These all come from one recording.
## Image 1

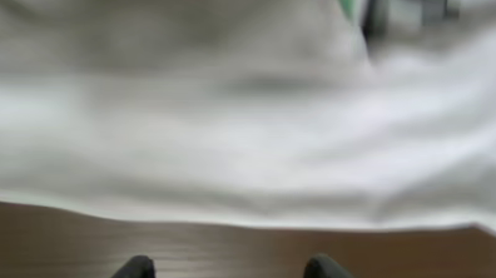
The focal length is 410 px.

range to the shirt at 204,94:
0.173 m
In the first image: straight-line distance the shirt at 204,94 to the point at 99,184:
0.058 m
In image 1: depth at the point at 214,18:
0.168 m
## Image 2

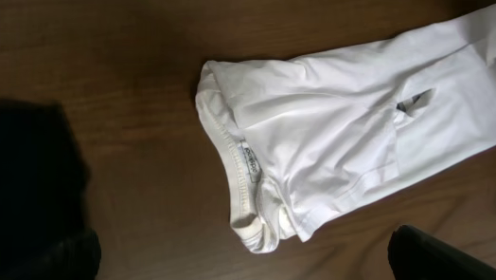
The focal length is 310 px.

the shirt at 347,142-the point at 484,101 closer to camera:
the shirt at 347,142
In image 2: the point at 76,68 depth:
0.352 m
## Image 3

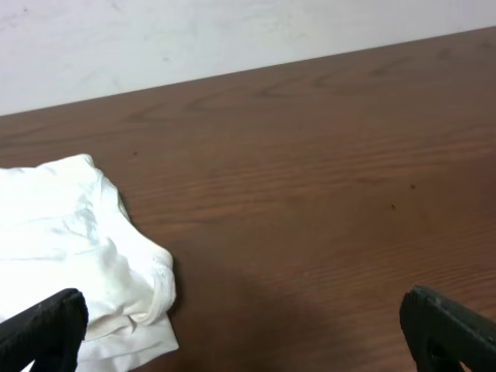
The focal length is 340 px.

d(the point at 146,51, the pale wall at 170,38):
0.045 m
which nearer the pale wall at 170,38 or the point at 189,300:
the point at 189,300
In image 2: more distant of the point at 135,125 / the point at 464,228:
the point at 464,228
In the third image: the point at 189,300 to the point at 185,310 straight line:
0.009 m
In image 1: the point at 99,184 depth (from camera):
0.169 m
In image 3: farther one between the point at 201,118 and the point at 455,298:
the point at 201,118
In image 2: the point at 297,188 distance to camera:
0.360 m
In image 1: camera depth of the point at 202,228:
0.185 m
